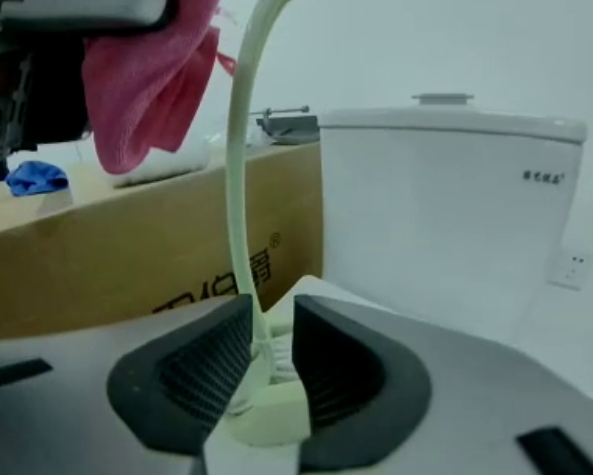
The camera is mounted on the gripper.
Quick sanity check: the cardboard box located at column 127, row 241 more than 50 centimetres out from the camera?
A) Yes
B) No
B
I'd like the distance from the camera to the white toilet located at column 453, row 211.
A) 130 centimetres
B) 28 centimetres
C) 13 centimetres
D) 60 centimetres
B
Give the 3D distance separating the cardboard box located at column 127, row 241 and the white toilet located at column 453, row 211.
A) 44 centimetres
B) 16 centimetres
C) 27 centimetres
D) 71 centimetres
A
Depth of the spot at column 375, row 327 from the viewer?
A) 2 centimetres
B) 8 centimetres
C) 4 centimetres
B
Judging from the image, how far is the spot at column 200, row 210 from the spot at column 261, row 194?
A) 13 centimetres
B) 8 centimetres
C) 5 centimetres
A
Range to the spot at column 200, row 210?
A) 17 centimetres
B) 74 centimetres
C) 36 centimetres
C
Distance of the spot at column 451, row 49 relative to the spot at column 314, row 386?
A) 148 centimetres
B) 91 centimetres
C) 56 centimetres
C
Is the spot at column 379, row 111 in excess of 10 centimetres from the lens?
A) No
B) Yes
B
